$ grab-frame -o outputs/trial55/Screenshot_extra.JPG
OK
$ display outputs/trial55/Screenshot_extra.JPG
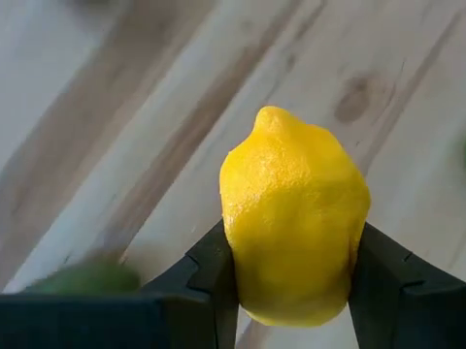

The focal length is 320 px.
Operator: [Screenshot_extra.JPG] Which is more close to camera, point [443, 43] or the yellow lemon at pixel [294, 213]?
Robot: the yellow lemon at pixel [294, 213]
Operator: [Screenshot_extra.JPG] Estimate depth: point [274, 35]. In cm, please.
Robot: 20.2 centimeters
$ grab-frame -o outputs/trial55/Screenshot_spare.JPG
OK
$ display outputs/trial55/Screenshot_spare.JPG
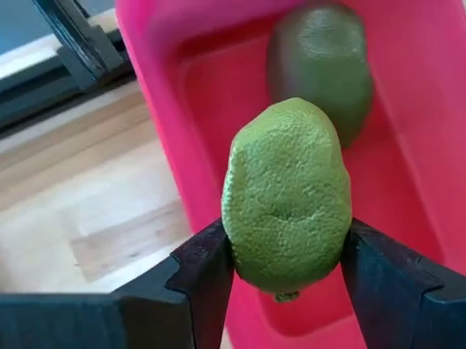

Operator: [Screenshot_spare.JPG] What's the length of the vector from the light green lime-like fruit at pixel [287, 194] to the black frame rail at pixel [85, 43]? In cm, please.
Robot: 14.0 centimeters
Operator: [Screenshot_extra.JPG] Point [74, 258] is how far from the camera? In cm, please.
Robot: 19.5 centimeters
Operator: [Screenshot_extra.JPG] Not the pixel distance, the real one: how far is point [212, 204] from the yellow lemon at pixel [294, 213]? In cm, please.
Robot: 12.5 centimeters
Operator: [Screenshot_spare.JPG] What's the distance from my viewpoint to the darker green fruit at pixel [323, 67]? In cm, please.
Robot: 13.5 centimeters
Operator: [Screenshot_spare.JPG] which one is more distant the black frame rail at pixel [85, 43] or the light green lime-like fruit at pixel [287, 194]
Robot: the black frame rail
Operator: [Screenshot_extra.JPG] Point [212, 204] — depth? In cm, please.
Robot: 19.6 centimeters
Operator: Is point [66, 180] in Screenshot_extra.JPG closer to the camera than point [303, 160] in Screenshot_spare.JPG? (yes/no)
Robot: no
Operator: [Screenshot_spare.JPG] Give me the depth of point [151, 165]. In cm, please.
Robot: 18.3 centimeters
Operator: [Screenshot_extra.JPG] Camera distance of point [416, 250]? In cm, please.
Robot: 19.3 centimeters
